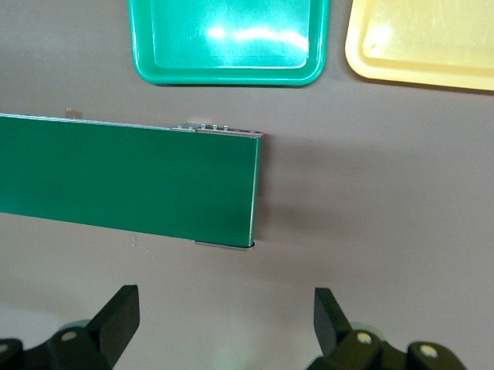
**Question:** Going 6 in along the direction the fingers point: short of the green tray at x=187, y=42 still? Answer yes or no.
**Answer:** Yes

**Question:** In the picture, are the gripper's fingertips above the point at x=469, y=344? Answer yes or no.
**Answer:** Yes

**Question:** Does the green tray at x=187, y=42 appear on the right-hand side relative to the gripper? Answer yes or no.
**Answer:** No

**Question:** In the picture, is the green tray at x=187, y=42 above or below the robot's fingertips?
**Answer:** Above

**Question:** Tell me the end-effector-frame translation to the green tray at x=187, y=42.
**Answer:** 2.7 in left, 8.9 in up and 10.6 in forward

